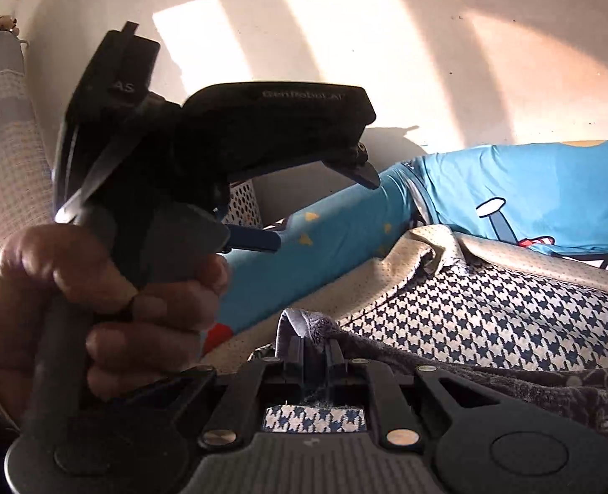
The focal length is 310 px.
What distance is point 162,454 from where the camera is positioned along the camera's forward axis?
45 mm

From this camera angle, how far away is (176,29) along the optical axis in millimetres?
714

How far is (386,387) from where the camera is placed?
74mm

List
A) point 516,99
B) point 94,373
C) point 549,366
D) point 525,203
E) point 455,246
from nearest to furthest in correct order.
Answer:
point 94,373, point 549,366, point 525,203, point 455,246, point 516,99

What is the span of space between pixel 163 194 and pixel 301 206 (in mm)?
709

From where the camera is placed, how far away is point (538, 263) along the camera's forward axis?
338 mm

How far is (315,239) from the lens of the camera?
0.487 m

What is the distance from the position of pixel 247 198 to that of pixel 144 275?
2.068 feet

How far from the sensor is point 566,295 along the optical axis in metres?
0.284

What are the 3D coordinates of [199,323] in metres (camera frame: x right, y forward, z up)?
(-0.045, 0.125, -0.032)

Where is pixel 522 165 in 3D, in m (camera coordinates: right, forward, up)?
(0.325, 0.374, 0.130)

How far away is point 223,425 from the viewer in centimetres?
5.7

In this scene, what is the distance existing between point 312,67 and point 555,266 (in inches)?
27.02

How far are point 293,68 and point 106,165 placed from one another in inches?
29.47

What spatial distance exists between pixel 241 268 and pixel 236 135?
333mm

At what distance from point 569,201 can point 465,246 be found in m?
0.192

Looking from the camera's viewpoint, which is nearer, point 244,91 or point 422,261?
point 244,91

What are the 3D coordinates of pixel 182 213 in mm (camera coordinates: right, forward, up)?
(-53, 128, 15)

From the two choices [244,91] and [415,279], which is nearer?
[244,91]

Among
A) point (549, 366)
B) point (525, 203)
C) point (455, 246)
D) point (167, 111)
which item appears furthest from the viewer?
point (455, 246)

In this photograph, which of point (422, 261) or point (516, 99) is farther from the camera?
point (516, 99)

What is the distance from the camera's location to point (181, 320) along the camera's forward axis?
117 mm

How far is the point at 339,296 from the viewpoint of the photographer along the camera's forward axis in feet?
1.598
